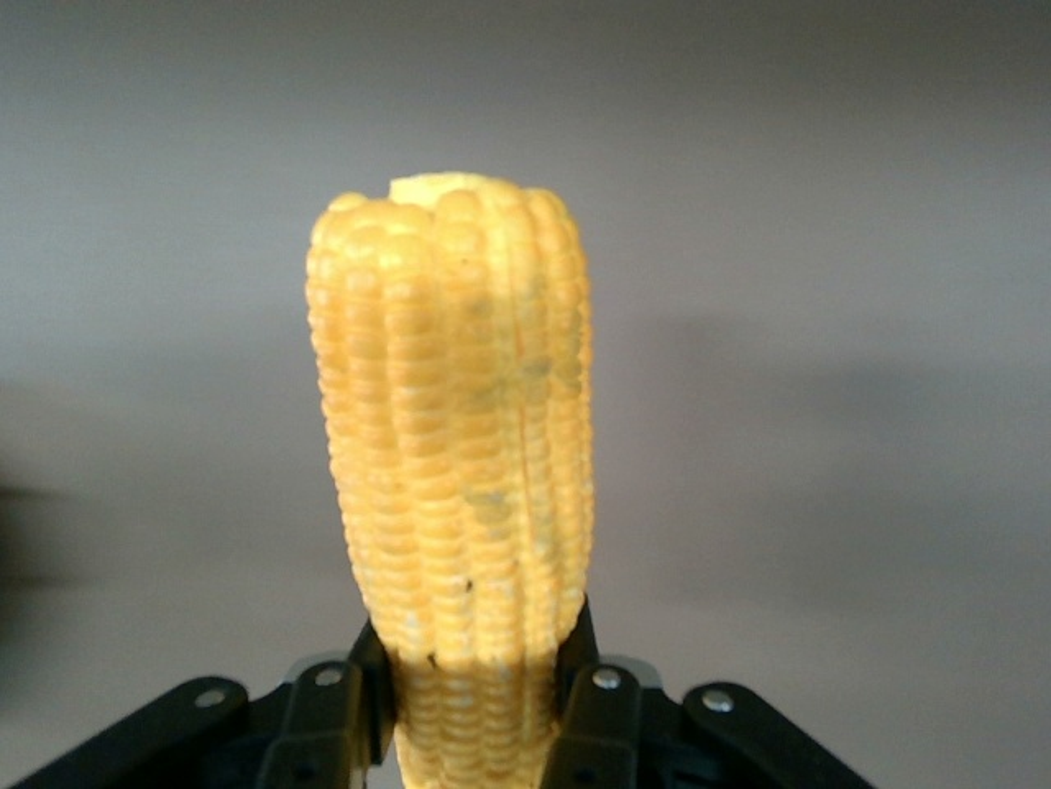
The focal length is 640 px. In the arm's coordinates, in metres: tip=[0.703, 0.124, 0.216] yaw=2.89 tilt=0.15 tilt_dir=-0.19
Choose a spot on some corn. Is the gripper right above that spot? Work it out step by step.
Corn: pixel (457, 477)
Where the gripper would land: (487, 628)
Error right in the picture ≈ 0.005 m (as if seen from straight overhead; perspective puts the point's pixel left of the landing spot)
Error up in the picture ≈ 0.052 m
Picture right, in the arm's axes = (cos(yaw), sin(yaw)) = (cos(2.89), sin(2.89)) = (-0.969, 0.249)
Picture up, in the arm's axes = (-sin(yaw), cos(yaw)) = (-0.249, -0.969)
Move = error right · picture right + error up · picture up = 0.005 · (-0.969, 0.249) + 0.052 · (-0.249, -0.969) = (-0.018, -0.049) m
New position = tip + move = (0.703, 0.124) + (-0.018, -0.049) = (0.685, 0.075) m
Distance to move = √((-0.018)² + (-0.049)²) = 0.052 m
Lined up (within 0.02 m)? 0.052 ≥ 0.02, so no
